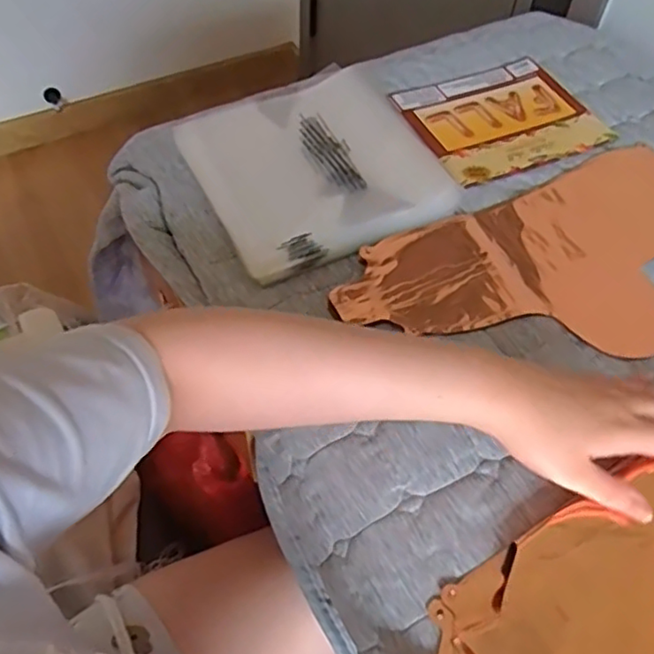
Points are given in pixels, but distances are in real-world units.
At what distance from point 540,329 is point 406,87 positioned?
0.343 m

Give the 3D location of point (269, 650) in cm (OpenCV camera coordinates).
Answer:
(-5.4, 30.5, 59.1)

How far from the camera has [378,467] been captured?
447 mm

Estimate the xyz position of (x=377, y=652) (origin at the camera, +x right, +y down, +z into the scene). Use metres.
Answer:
(0.034, 0.218, 0.419)

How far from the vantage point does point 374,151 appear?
24.54 inches

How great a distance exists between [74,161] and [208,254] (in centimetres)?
125.3

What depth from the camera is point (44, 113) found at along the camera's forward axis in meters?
1.594

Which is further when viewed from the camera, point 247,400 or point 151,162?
point 151,162

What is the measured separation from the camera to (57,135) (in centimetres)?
161.2

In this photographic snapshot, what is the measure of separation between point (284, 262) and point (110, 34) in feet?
4.638

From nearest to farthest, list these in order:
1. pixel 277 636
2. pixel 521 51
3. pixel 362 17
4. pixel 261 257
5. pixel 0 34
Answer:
1. pixel 261 257
2. pixel 277 636
3. pixel 521 51
4. pixel 0 34
5. pixel 362 17

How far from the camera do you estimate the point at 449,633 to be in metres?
0.386

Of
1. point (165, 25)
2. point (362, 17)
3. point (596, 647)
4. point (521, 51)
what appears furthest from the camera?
point (362, 17)

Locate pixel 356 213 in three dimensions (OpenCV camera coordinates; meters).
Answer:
(0.027, -0.104, 0.575)

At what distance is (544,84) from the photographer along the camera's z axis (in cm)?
72.2

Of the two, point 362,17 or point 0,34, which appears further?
point 362,17

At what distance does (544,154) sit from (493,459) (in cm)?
35.4

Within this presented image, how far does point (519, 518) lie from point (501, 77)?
525 millimetres

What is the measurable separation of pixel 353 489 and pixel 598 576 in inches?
6.51

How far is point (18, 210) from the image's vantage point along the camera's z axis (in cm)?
157.4

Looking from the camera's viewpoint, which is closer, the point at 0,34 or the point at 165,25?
the point at 0,34

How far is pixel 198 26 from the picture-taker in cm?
176.7

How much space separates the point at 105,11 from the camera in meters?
1.600
